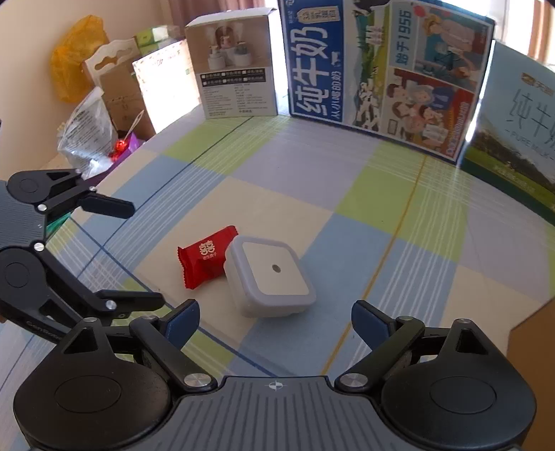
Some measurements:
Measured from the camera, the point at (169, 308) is 0.230 meters away.
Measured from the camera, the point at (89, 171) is 0.804 meters away.
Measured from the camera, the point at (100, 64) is 0.916 meters away.
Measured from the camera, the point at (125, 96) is 0.867 meters away.
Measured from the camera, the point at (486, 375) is 0.042 meters away.
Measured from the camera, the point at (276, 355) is 0.196 meters away.
